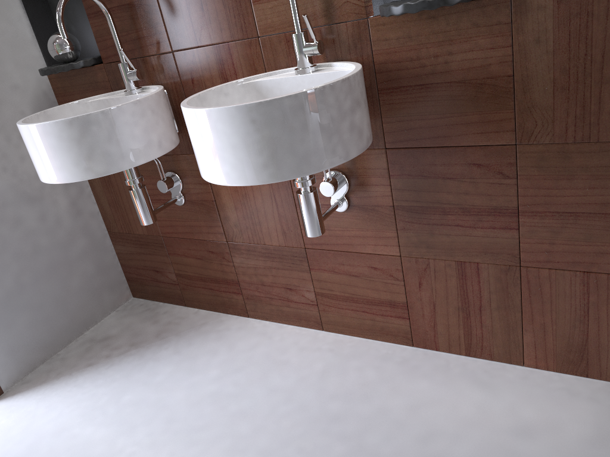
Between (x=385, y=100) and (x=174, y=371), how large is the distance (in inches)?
43.3

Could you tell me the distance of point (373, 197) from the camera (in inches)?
56.8

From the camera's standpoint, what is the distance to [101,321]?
7.02 ft

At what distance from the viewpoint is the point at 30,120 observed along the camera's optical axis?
1.54 metres

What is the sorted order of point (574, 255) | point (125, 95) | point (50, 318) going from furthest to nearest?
1. point (50, 318)
2. point (125, 95)
3. point (574, 255)

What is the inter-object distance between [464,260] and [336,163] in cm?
51

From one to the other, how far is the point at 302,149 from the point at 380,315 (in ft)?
2.46

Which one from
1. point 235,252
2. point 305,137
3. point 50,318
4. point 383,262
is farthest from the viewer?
point 50,318

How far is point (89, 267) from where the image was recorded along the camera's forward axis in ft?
6.84

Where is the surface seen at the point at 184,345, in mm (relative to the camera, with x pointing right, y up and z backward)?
(-424, -414, -1866)

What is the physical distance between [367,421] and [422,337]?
325mm

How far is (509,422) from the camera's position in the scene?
1.29m

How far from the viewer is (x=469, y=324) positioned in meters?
1.47

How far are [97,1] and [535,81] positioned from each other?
47.3 inches

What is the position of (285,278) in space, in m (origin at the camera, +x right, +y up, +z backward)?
(-0.07, -0.17, -1.76)

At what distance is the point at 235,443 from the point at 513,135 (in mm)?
1037

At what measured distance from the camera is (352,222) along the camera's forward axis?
151cm

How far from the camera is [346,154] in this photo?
3.61 feet

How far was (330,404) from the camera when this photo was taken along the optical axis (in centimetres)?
146

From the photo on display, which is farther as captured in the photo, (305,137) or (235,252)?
(235,252)

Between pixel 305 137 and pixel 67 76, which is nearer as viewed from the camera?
pixel 305 137

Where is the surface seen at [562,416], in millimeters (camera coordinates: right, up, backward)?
(621, -453, -1273)

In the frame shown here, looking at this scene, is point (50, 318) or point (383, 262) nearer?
point (383, 262)
